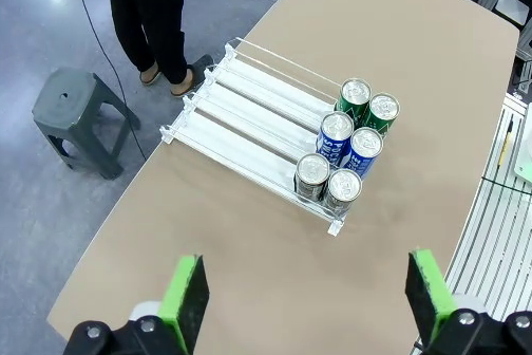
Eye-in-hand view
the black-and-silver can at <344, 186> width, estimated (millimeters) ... 47
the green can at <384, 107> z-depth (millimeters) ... 616
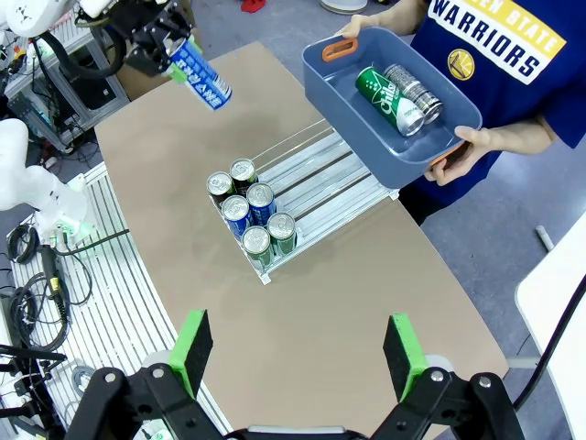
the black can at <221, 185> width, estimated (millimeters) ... 53
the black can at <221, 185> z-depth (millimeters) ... 644
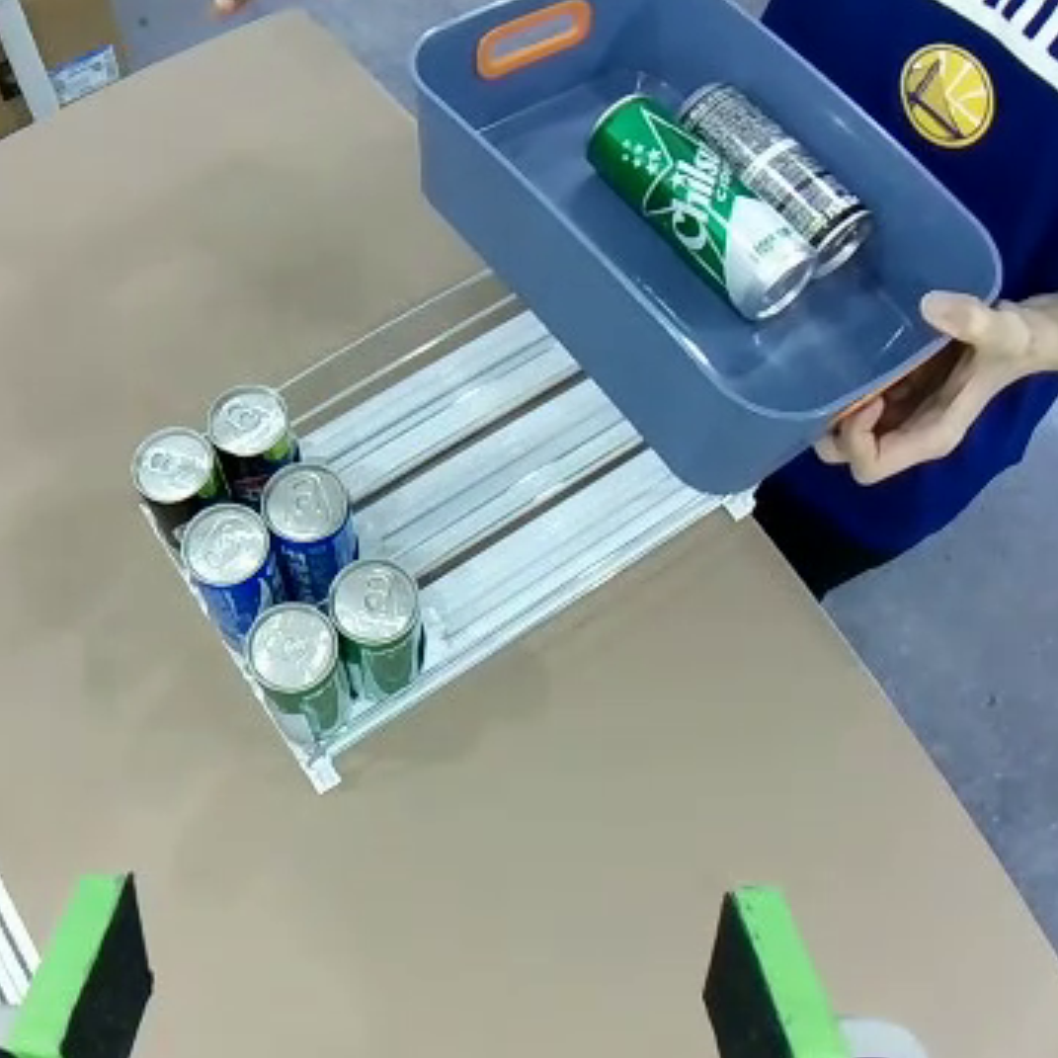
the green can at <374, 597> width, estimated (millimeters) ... 44
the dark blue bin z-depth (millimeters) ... 483
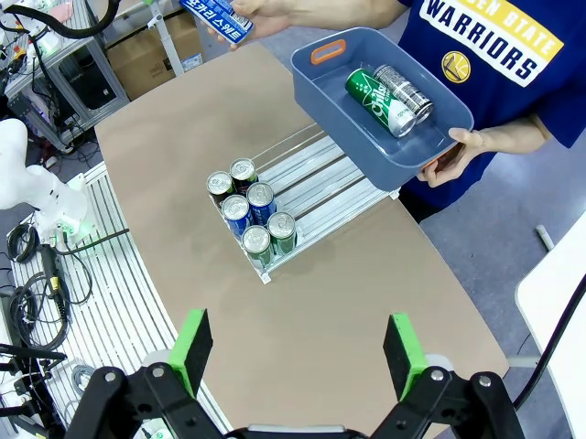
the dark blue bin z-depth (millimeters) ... 427
